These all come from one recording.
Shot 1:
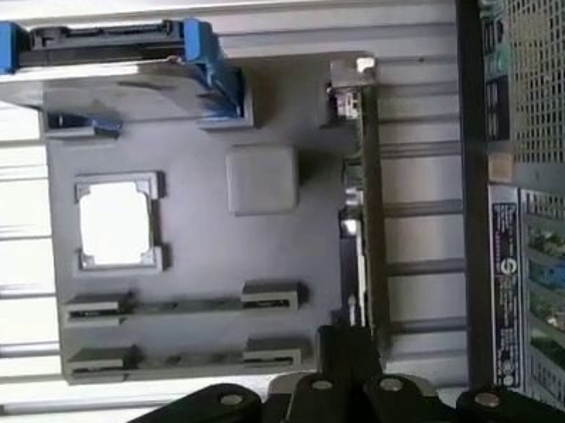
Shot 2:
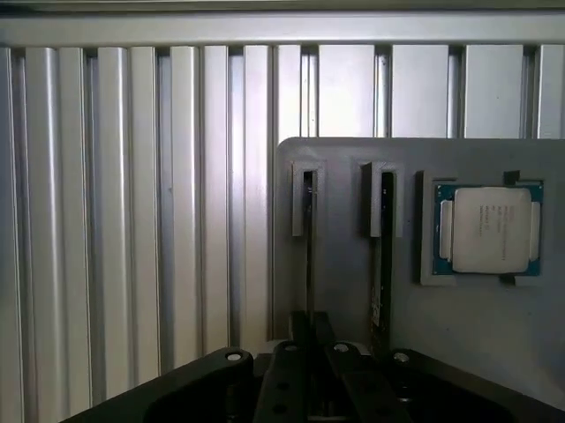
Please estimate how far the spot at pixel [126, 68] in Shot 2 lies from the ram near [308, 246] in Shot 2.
0.139 m
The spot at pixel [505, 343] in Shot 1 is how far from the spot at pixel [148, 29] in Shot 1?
0.287 m
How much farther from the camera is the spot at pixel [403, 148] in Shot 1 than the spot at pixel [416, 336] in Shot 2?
0.188 m
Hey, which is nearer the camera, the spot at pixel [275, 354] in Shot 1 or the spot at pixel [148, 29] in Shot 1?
the spot at pixel [148, 29] in Shot 1
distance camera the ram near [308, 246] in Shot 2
0.175 m
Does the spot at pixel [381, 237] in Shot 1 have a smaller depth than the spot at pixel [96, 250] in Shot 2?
nope
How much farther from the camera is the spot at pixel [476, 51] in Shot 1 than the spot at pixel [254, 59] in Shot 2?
0.154 m
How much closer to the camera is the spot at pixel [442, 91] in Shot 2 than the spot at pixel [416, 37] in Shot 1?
0.178 m
